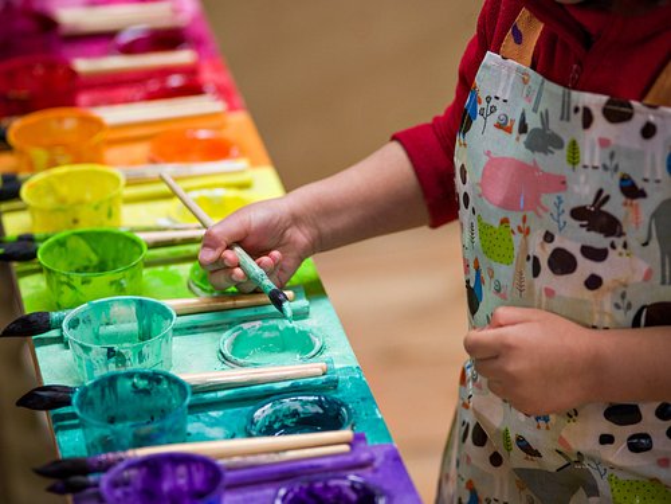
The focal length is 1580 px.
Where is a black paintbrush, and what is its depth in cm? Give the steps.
Position in the image: (193, 379)
Edges: (16, 401), (325, 368)
Size in pixels = √((325 - 16)² + (401 - 368)²) = 311 px
Physical size ≈ 20.0 cm
Distance from the camera = focal length · physical size / size in pixels = 1580 · 20.0 / 311 = 101.6 cm
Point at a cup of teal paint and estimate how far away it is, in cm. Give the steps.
Position in the image: (132, 410)
Edges: (78, 417), (188, 402)
Size in pixels = √((188 - 78)² + (417 - 402)²) = 111 px
Physical size ≈ 6.8 cm
Distance from the camera = focal length · physical size / size in pixels = 1580 · 6.8 / 111 = 96.8 cm
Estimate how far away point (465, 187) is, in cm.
107.1
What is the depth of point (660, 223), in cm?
95.0
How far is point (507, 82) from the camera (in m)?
1.025
